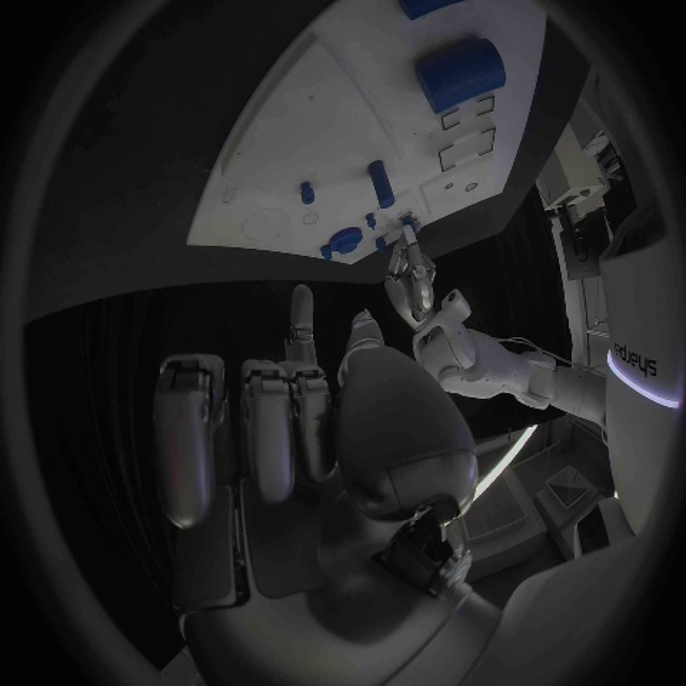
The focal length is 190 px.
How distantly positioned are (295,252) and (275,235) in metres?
0.08

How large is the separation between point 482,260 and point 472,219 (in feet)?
2.95

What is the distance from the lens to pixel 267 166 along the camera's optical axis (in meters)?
0.13

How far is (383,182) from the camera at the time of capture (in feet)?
0.52

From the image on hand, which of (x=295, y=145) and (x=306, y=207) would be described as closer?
(x=295, y=145)

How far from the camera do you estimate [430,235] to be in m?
0.44

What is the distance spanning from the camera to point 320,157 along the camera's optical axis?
0.14m

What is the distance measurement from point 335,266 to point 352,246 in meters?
0.15

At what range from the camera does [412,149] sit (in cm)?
16.0

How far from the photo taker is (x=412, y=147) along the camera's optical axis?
0.517 feet

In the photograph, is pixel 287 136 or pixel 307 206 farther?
pixel 307 206

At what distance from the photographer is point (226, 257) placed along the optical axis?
0.26 metres

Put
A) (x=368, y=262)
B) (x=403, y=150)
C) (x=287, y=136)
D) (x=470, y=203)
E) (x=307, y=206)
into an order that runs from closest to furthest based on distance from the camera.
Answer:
(x=287, y=136)
(x=403, y=150)
(x=307, y=206)
(x=470, y=203)
(x=368, y=262)

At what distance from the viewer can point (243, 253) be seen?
27.2cm

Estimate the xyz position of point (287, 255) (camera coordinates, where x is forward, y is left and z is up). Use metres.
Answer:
(0.333, 0.094, 0.131)

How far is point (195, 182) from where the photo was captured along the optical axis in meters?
0.12

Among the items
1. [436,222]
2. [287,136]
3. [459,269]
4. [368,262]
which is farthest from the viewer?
[459,269]

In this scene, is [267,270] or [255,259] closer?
[255,259]

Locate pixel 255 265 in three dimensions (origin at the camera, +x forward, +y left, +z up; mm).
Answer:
(320, 154, 115)

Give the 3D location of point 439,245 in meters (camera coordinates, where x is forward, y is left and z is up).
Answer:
(0.536, -0.324, 0.253)

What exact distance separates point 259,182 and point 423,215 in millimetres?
301

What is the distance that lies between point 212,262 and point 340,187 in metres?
0.22

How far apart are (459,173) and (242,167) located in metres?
0.27
